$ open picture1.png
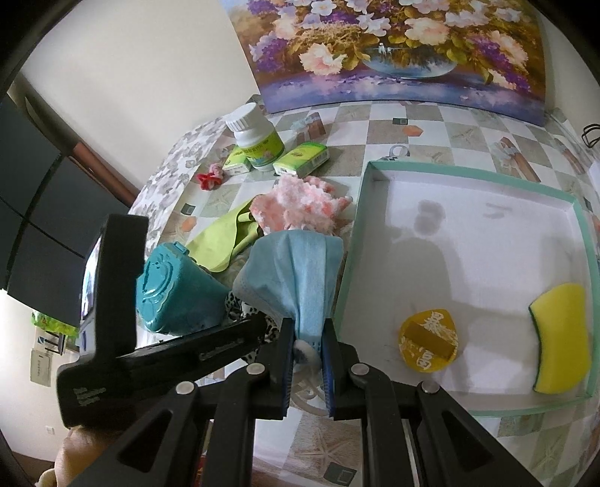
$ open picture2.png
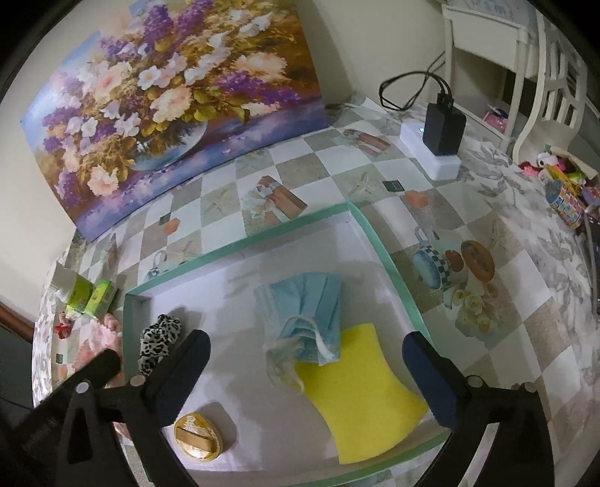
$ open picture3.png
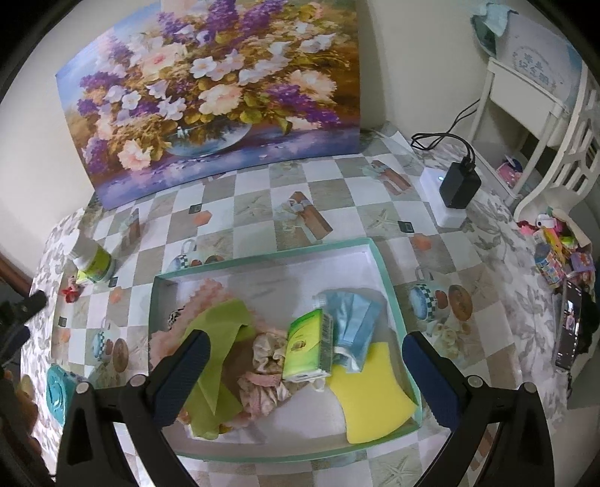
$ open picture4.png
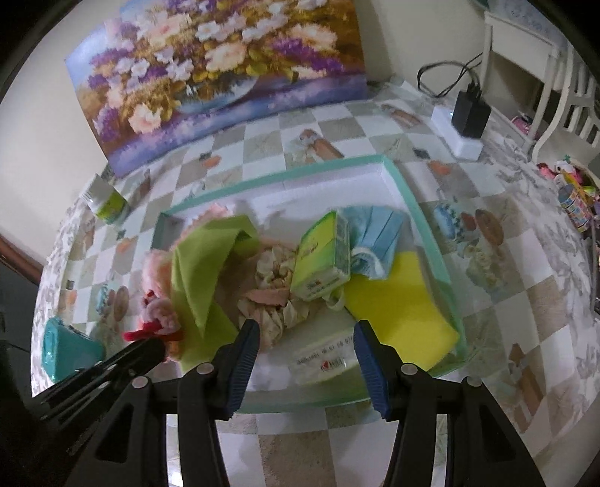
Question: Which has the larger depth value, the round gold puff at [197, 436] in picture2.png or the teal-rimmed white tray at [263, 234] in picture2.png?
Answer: the teal-rimmed white tray

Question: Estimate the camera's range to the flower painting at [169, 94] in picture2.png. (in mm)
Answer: approximately 249mm

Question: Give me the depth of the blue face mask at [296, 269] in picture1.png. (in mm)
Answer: approximately 121mm

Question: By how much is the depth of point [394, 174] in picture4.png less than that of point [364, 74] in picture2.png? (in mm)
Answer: 130mm

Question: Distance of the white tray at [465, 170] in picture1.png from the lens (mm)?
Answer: approximately 189mm

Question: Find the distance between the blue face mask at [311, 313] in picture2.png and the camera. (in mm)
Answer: approximately 162mm

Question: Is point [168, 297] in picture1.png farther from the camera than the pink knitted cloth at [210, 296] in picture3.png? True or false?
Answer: false

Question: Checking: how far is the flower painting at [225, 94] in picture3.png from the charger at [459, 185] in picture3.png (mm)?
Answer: approximately 393mm

